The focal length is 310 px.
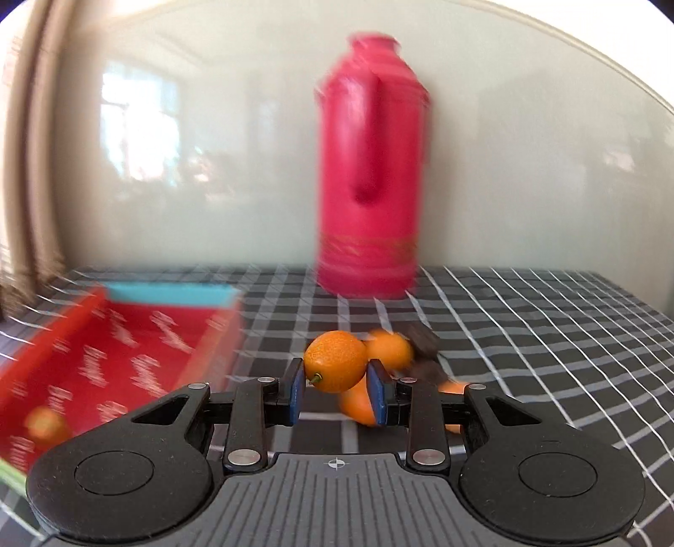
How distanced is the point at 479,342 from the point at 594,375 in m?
0.137

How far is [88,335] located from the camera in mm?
240

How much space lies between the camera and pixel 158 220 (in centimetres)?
49.4

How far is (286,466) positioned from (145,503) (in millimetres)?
31

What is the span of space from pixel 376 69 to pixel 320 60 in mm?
178

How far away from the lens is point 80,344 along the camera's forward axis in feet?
0.740

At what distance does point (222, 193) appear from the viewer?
0.485 metres

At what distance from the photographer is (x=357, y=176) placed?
328 millimetres

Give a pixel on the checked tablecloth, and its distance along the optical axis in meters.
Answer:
[527,337], 0.307 meters

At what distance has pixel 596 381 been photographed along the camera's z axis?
222 millimetres

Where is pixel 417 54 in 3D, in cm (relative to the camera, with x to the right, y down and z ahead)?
(13.5, -39.2, 40.3)

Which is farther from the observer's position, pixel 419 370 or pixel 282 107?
pixel 282 107

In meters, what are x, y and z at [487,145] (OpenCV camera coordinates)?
(0.261, -0.250, 0.460)

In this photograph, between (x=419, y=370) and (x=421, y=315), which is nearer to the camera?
(x=419, y=370)

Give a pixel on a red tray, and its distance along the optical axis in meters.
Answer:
(127,358), 0.250 meters

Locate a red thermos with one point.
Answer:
[371, 189]

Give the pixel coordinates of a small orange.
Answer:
(336, 361)

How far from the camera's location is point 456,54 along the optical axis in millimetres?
399

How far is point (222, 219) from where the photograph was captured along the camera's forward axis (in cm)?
50.0

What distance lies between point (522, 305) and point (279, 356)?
1.073ft

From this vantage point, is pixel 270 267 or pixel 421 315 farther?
pixel 270 267
